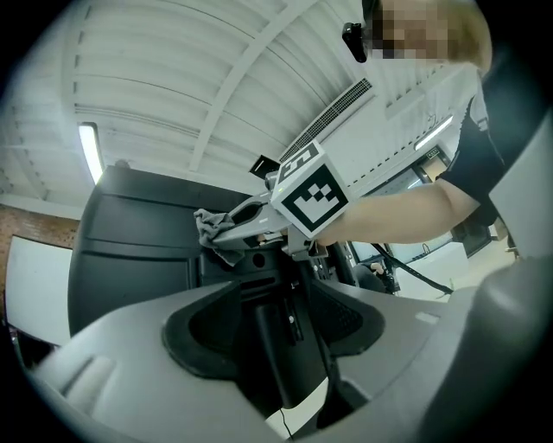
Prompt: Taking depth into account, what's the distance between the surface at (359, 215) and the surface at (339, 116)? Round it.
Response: 156 centimeters

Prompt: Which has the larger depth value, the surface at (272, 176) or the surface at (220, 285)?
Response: the surface at (272, 176)

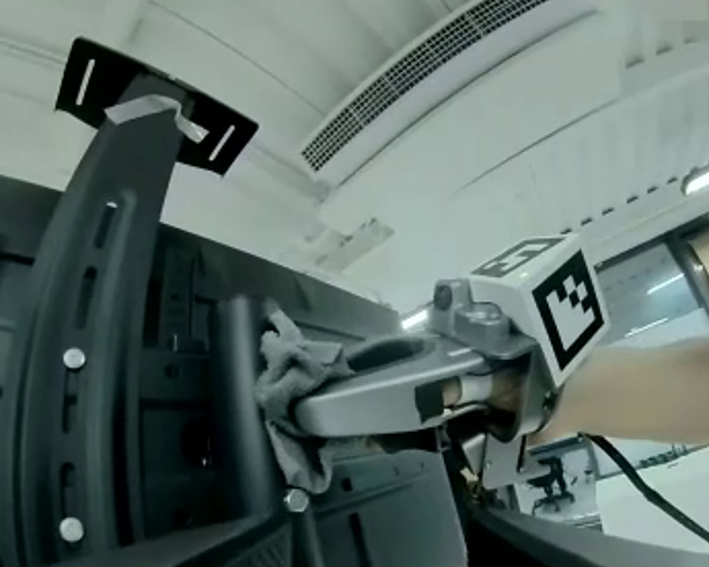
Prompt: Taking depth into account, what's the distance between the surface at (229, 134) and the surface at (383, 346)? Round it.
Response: 39 centimeters

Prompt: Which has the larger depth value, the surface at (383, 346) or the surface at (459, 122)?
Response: the surface at (459, 122)

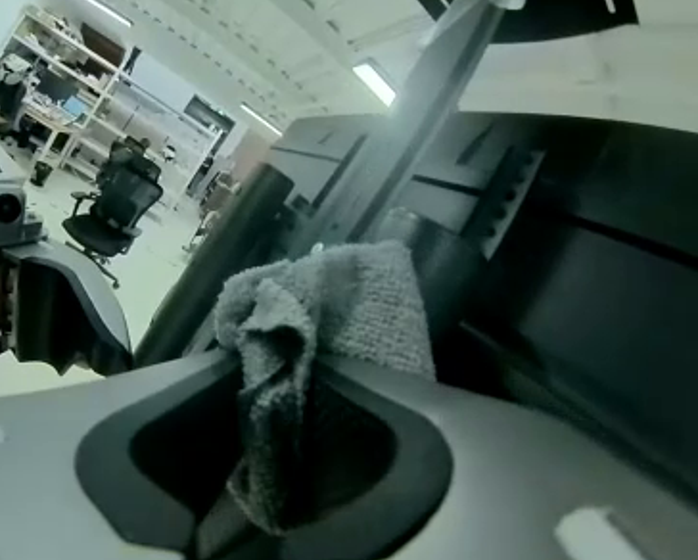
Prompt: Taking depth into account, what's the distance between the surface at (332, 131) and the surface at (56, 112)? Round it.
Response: 451 centimeters

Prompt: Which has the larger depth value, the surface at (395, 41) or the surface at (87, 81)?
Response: the surface at (87, 81)

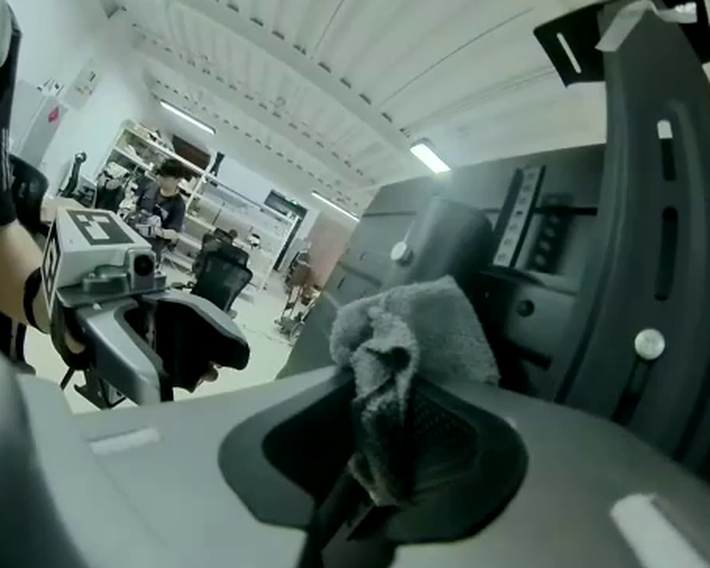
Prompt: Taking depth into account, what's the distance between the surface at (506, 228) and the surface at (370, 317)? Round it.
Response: 17 centimeters

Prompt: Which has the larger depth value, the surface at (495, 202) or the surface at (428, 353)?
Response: the surface at (495, 202)

